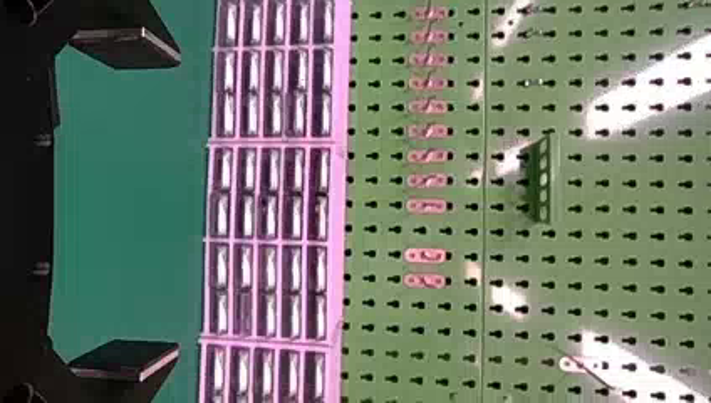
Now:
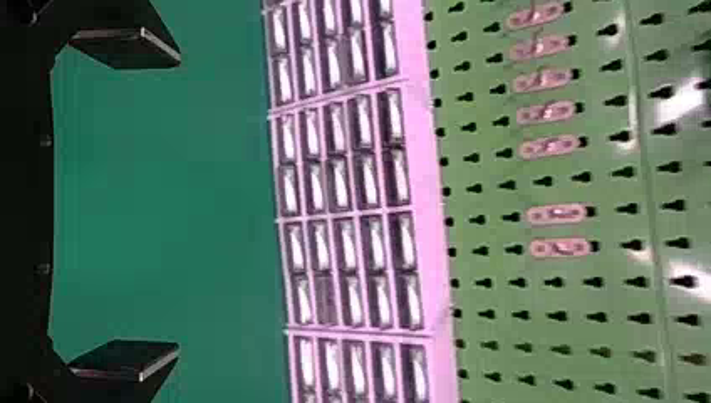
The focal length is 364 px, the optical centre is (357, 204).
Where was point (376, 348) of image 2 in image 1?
[284, 355]
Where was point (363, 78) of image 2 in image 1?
[301, 133]
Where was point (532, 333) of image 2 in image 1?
[399, 343]
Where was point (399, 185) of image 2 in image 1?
[320, 224]
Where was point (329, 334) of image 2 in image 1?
[243, 343]
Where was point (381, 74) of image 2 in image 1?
[316, 133]
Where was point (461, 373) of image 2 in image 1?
[344, 375]
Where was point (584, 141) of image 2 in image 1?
[450, 206]
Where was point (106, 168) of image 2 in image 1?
[78, 192]
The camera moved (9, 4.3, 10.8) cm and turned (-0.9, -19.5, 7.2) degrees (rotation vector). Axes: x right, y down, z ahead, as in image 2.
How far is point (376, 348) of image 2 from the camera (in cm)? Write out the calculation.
Match in image 1: (284, 355)
Lens distortion: small
With the camera's turn undone = (284, 355) rotated by (0.9, 19.5, -7.2) degrees = (428, 348)
Disparity in x = 428 - 376 = 52 px
Pixels from centre = 428 - 357 = 71 px
Depth = (focal length × move right - pixels from centre × move ahead) / disparity = (364 × 9 - 71 × 10.8) / 52 = (3276 - 766.8) / 52 = 2509.2 / 52 = 48.3 cm
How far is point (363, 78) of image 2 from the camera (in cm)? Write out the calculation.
Match in image 1: (301, 133)
Lens distortion: small
With the camera's turn undone = (301, 133) rotated by (0.9, 19.5, -7.2) degrees = (417, 127)
Disparity in x = 417 - 363 = 54 px
Pixels from centre = 417 - 357 = 60 px
Depth = (focal length × move right - pixels from centre × move ahead) / disparity = (364 × 9 - 60 × 10.8) / 54 = (3276 - 648) / 54 = 2628 / 54 = 48.7 cm
